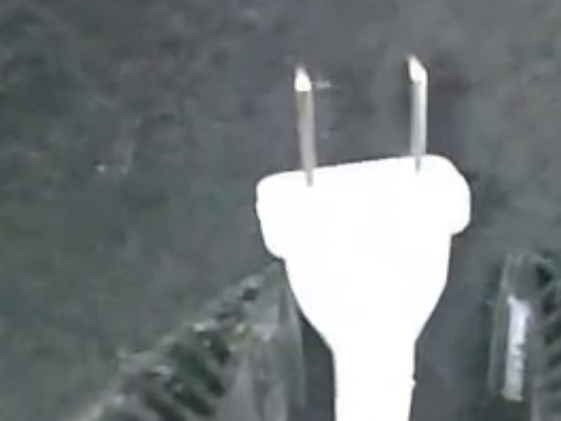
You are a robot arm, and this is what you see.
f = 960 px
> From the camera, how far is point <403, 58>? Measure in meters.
0.113
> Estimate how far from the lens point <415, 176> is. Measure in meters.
0.113
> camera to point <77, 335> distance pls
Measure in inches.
5.0
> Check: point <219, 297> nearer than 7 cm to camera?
No
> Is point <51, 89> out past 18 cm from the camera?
No
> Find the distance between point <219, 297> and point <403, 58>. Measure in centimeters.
3.8
